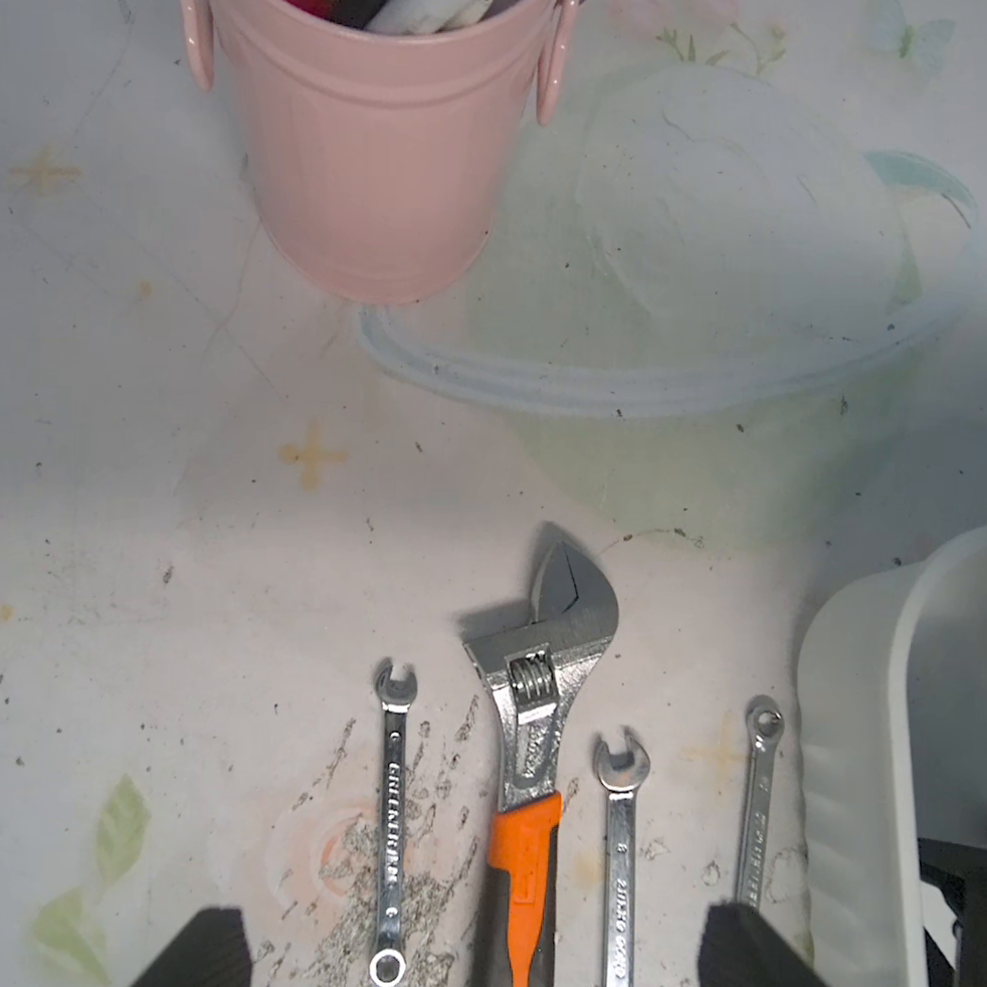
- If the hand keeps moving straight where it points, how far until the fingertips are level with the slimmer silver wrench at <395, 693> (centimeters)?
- About 12.9 cm
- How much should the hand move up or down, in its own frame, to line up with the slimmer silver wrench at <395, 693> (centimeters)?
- Down by 6.9 cm
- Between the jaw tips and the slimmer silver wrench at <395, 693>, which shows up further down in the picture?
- The jaw tips
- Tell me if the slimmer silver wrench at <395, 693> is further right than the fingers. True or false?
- False
